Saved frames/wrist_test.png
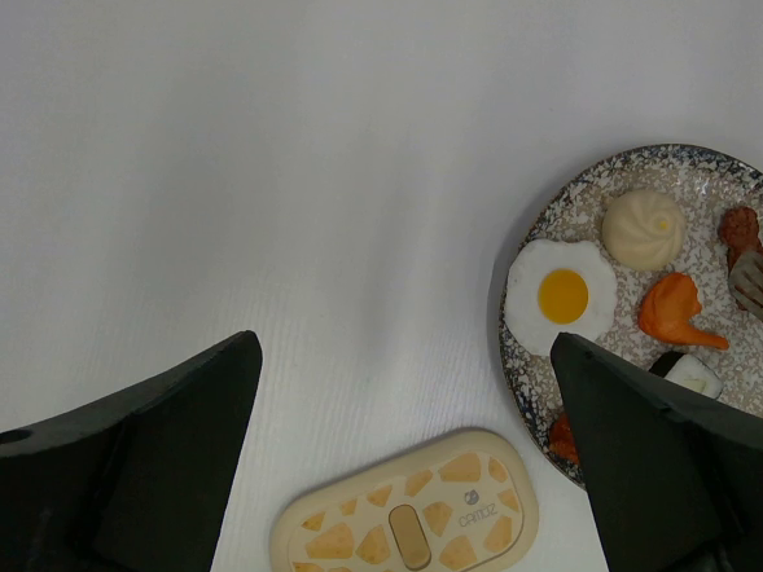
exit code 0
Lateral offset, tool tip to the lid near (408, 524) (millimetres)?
4 mm left
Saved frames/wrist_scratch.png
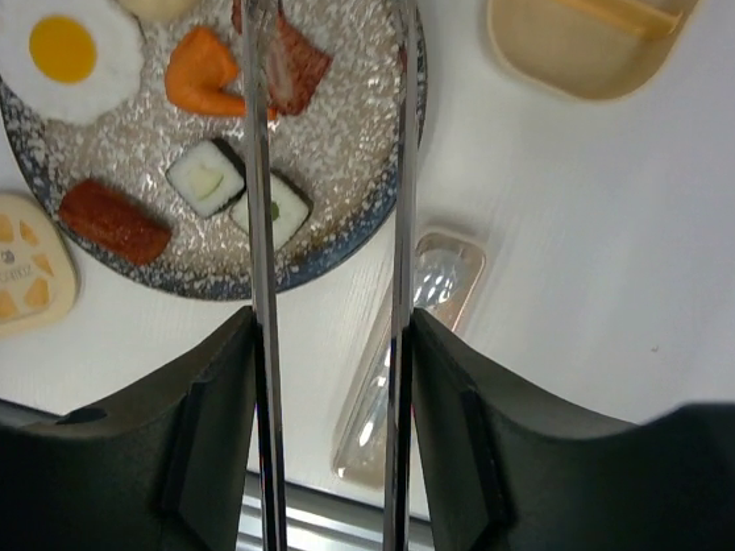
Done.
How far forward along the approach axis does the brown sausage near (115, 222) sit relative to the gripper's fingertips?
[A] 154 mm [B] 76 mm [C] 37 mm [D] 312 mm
[A] 154 mm
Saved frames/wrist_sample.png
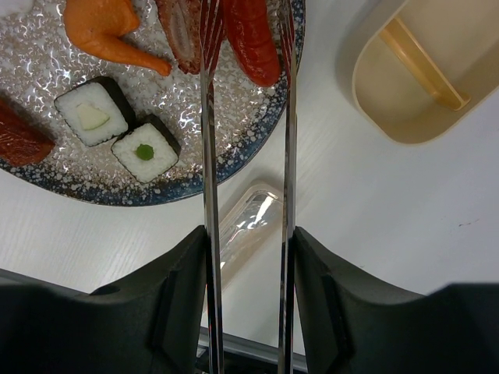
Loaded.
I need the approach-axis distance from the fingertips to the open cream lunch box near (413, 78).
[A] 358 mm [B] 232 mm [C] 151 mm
[C] 151 mm
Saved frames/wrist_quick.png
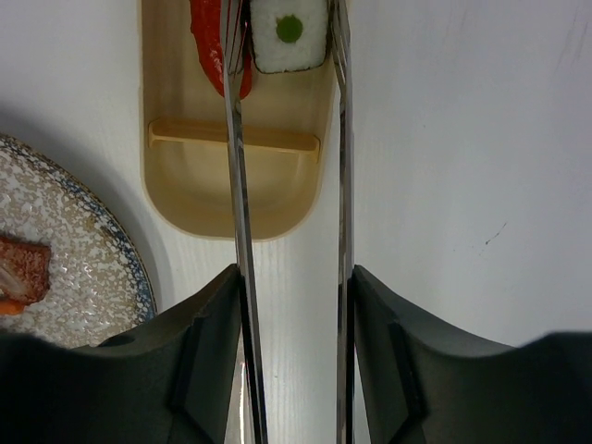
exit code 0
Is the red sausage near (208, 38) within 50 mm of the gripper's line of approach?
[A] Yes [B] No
[B] No
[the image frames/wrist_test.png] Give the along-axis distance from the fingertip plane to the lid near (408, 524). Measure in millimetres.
17 mm
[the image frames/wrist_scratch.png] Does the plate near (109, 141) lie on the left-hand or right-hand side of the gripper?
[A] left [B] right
[A] left
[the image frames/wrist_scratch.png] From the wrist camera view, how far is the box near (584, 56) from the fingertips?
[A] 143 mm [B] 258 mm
[B] 258 mm
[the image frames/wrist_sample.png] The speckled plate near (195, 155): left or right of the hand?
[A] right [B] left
[B] left
